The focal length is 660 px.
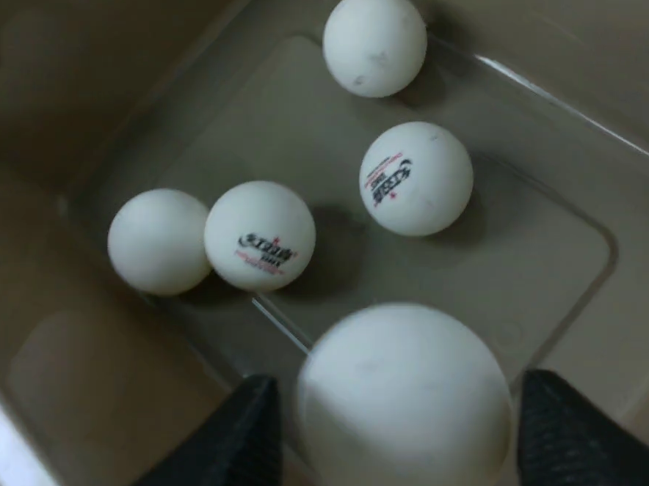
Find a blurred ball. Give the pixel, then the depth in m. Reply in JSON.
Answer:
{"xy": [404, 406], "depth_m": 0.106}

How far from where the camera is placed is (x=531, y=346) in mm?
221

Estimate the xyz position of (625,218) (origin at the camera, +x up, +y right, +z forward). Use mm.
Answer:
(8, 105, 226)

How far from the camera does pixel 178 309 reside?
0.893 ft

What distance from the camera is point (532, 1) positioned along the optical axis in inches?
8.88

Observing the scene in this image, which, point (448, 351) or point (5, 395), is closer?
point (448, 351)

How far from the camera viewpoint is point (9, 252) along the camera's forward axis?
251 mm

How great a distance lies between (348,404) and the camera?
0.359ft

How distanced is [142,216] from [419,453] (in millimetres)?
170

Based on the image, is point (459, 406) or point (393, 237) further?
point (393, 237)

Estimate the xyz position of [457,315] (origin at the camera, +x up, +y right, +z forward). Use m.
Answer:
(-0.026, 0.047, 0.233)

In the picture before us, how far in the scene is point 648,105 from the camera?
220 millimetres

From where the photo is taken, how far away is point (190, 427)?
219 millimetres

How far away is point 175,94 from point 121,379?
0.145 meters

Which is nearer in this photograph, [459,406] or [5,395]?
[459,406]

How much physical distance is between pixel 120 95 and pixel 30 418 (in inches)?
6.72

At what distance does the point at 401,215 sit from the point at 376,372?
11.6 cm

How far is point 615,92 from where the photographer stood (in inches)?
8.98
